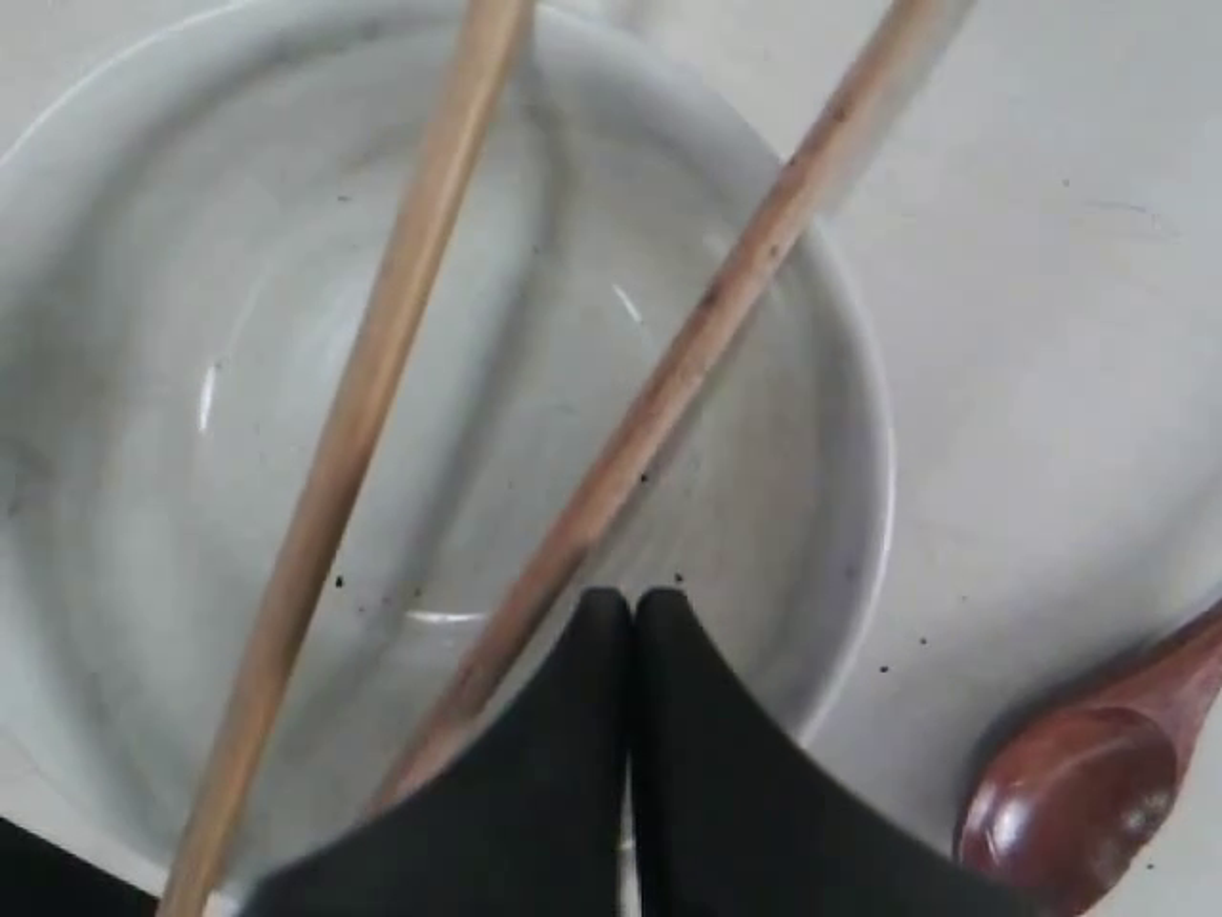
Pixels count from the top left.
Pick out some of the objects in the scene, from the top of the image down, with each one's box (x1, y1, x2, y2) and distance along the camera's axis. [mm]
1. white bowl: [0, 0, 892, 875], 144 mm
2. brown wooden spoon: [955, 604, 1222, 917], 175 mm

